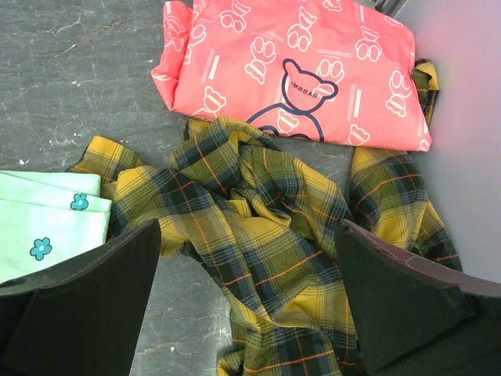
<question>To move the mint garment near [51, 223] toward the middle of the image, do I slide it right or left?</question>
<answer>right</answer>
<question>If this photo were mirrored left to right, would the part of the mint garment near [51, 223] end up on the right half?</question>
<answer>yes</answer>
